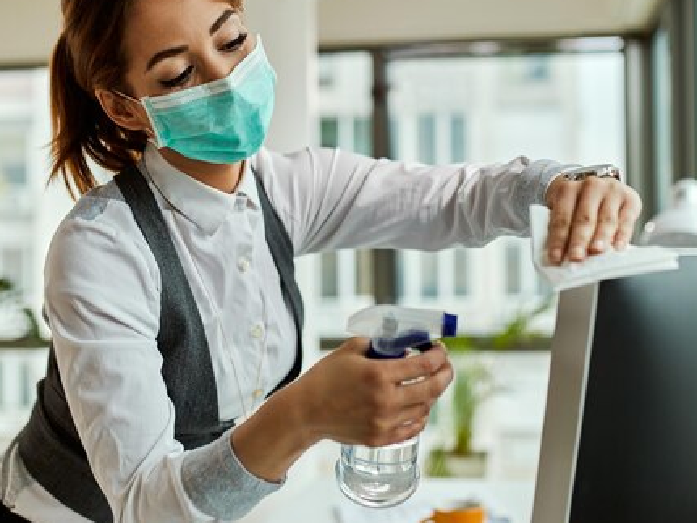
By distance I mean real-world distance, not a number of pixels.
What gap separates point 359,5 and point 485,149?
98 cm

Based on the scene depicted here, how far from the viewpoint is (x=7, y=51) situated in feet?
17.5

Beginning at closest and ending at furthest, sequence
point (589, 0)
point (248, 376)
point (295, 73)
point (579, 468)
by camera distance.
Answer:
point (579, 468) → point (248, 376) → point (295, 73) → point (589, 0)

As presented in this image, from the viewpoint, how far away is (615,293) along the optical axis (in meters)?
0.71

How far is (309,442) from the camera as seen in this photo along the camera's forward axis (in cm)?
82

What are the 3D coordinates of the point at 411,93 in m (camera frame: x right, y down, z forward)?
(0.32, -0.86, 5.21)

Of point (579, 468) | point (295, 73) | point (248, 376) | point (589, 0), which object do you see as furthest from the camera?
point (589, 0)

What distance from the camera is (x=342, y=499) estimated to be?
1.92 meters

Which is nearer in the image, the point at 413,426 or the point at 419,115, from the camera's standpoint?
the point at 413,426

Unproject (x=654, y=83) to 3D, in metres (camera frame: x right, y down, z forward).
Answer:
(1.44, -0.84, 4.79)

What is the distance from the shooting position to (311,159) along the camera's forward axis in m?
1.35

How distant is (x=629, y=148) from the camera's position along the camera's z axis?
4972 mm

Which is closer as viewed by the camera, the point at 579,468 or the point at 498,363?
the point at 579,468

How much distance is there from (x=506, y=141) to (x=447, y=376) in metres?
4.65

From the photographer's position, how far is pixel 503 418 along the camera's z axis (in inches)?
206

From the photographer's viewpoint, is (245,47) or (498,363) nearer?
(245,47)

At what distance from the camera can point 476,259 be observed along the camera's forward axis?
17.5ft

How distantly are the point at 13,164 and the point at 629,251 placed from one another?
5.45 metres

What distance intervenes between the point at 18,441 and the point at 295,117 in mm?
2460

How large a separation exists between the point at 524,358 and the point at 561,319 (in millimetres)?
4396

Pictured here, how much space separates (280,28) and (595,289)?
121 inches

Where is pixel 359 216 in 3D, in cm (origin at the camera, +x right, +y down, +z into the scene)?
(1, -6, 133)

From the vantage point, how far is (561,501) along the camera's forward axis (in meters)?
0.73
